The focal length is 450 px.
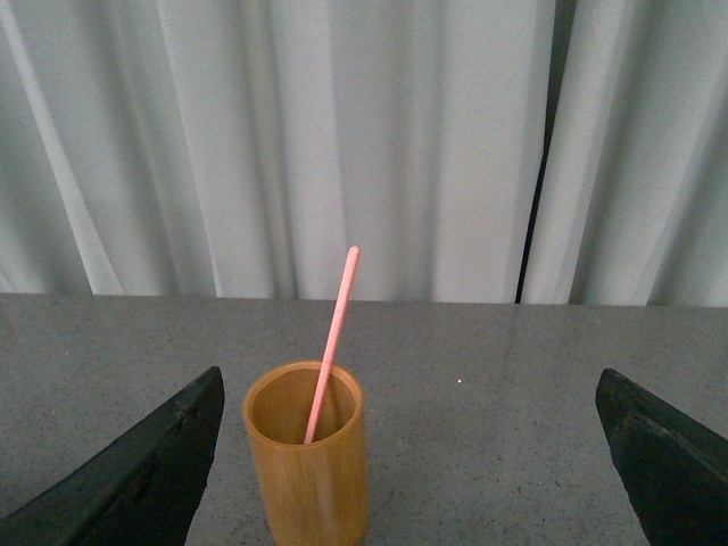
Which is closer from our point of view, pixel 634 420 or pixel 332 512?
pixel 634 420

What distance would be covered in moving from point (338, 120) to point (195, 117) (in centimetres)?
17.0

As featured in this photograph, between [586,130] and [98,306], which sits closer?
[586,130]

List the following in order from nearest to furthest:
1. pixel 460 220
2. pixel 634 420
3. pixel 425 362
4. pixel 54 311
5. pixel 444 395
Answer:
pixel 634 420, pixel 444 395, pixel 425 362, pixel 460 220, pixel 54 311

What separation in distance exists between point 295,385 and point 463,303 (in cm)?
36.9

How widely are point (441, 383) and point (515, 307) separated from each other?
0.647 feet

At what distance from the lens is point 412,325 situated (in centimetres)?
60.4

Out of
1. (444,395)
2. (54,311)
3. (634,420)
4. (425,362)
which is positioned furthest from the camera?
(54,311)

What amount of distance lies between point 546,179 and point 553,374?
0.802 feet

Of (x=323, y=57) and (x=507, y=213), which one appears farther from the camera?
(x=507, y=213)

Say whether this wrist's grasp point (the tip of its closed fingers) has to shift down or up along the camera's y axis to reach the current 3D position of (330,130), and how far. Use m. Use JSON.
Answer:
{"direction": "up", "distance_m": 0.197}

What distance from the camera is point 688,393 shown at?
1.600ft

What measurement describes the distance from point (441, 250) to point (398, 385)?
0.207 m

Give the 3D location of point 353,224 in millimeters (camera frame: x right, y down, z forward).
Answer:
(-15, -71, 598)

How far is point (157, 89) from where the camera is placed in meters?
0.566

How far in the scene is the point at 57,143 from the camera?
553 millimetres

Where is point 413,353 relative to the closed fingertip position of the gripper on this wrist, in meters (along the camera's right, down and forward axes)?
(0.052, 0.069, 0.454)

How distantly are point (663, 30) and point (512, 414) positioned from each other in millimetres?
447

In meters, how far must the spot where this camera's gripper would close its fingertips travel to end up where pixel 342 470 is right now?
0.216

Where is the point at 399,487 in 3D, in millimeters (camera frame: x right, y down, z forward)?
(31, 182, 393)

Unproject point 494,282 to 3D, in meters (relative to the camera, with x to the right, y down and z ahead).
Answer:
(0.182, 0.006, 0.634)

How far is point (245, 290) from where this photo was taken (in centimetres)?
67.1

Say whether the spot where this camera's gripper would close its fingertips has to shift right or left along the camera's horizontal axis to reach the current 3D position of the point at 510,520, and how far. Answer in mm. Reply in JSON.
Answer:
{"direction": "right", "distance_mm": 110}

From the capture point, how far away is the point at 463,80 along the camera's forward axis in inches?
19.64

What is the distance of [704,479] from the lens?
7.1cm

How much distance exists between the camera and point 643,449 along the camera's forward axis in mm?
84

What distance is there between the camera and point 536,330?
590 mm
